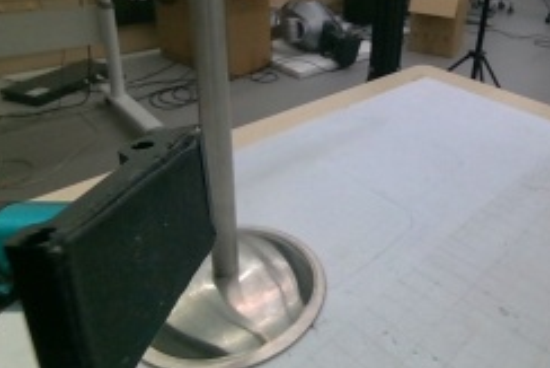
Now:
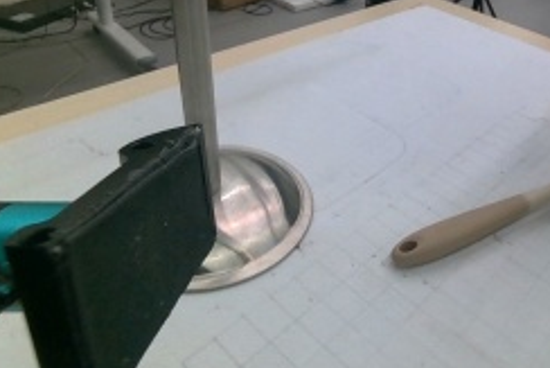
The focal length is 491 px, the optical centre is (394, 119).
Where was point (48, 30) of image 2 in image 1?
[61, 103]
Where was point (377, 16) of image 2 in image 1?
[381, 90]
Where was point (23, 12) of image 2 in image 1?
[39, 87]
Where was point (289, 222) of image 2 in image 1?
[303, 301]
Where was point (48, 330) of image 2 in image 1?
on the gripper
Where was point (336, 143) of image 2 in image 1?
[346, 219]
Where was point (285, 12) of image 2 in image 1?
[290, 79]
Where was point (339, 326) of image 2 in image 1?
out of view
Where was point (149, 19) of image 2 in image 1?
[159, 89]
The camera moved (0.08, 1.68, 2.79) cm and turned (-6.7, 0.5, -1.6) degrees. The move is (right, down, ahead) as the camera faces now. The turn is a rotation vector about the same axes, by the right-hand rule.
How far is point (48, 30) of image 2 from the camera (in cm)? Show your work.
Same point in image 1: (61, 103)
Lens distortion: small
Without the rotation = (61, 103) rotated by (6.7, -0.5, 1.6) degrees = (52, 35)
Parallax in y = 35 - 30 = 5 px, too small to triangulate
Depth ≈ 189.1 cm
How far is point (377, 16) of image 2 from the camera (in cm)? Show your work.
Same point in image 1: (381, 90)
Lens distortion: small
Without the rotation = (381, 90) rotated by (6.7, -0.5, 1.6) degrees = (378, 31)
Parallax in y = 31 - 16 = 15 px
Pixels from centre = 31 - 119 = -88 px
Depth = (focal length · move down - pixels from centre · move ahead) / parallax = (491 · 1.68 - (-88) · 2.79) / 15 = (824.88 - (-245.52)) / 15 = 1070.4 / 15 = 71.4 cm
